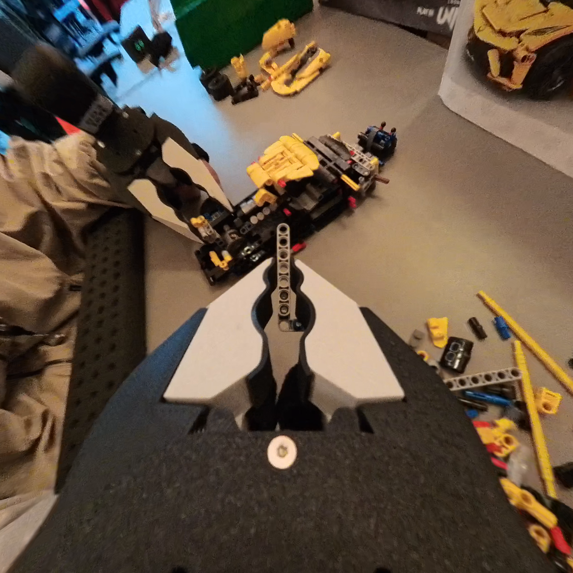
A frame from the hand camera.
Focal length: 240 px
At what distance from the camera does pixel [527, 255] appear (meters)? About 0.189 meters
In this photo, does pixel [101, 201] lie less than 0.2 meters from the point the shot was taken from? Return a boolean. False
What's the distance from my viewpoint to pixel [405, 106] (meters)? About 0.300 meters
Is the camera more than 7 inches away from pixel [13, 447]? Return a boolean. True
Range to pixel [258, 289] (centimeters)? About 10.5 centimeters
